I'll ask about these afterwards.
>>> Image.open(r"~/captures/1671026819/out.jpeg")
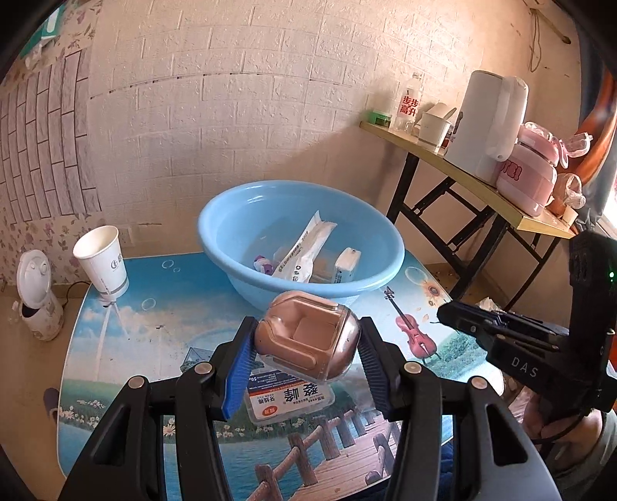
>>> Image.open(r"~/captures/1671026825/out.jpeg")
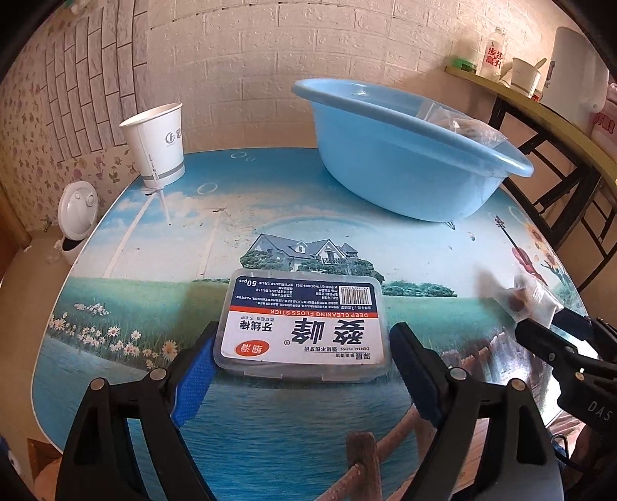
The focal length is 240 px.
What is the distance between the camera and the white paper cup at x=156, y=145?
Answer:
The estimated depth of the white paper cup at x=156, y=145 from the camera is 181 millimeters.
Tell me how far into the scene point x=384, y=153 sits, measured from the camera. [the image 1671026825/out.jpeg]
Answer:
The estimated depth of point x=384, y=153 from the camera is 149 millimeters.
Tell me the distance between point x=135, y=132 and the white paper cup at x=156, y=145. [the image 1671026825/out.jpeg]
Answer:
Measured in 3D, the distance from point x=135, y=132 to the white paper cup at x=156, y=145 is 28 millimeters.
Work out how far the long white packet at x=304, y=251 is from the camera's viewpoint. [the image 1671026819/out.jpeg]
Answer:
Measured from the camera, the long white packet at x=304, y=251 is 303 millimeters away.
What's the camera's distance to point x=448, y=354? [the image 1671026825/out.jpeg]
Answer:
The distance from the camera to point x=448, y=354 is 119 millimeters.
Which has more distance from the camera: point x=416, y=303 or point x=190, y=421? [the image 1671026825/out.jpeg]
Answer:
Between point x=416, y=303 and point x=190, y=421, the one that lies farther from the camera is point x=416, y=303.
